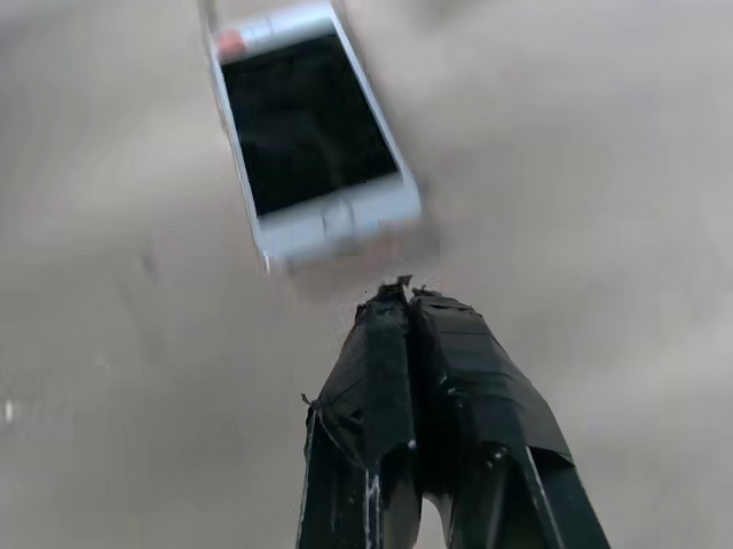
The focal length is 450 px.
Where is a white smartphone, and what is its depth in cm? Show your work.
Pixel: (326, 177)
Edge pixels: (231, 144), (378, 105)
Apparent size = √((378 - 231)² + (144 - 105)²) = 152 px
Real size ≈ 6.1 cm
Distance = focal length · real size / apparent size = 450 · 6.1 / 152 = 18.1 cm
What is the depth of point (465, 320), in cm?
7.8
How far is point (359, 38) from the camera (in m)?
0.20
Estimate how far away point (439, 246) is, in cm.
16.4
